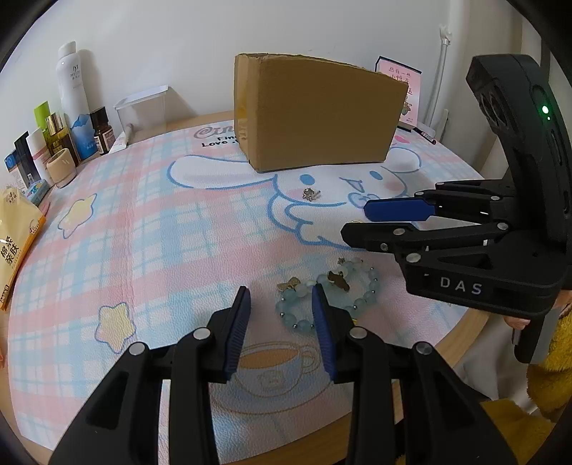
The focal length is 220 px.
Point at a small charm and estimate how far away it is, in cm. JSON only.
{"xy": [295, 281], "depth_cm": 13.8}
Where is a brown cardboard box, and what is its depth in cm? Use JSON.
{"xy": [300, 110], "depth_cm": 17.2}
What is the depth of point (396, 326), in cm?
12.1
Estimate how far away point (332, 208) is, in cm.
18.8
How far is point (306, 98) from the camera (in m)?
0.164
